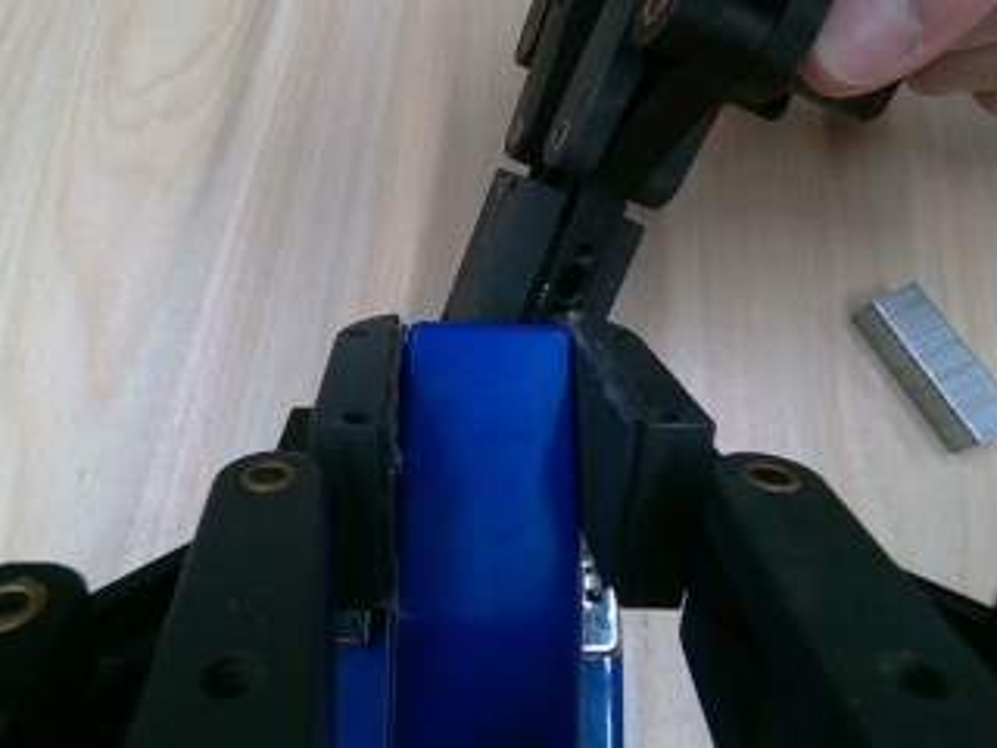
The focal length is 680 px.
> Can u tell how long the metal staple channel is
Tell me briefly.
Lengthwise, the metal staple channel comes in at around 0.035 meters.
> What's the actual width across the metal staple channel? Tell me briefly.
A gripper closing on the metal staple channel needs an opening of about 0.015 meters.
> What's the distance from my viewpoint to the metal staple channel? Tell me briefly.
Looking through the camera, the metal staple channel is about 0.140 meters away.
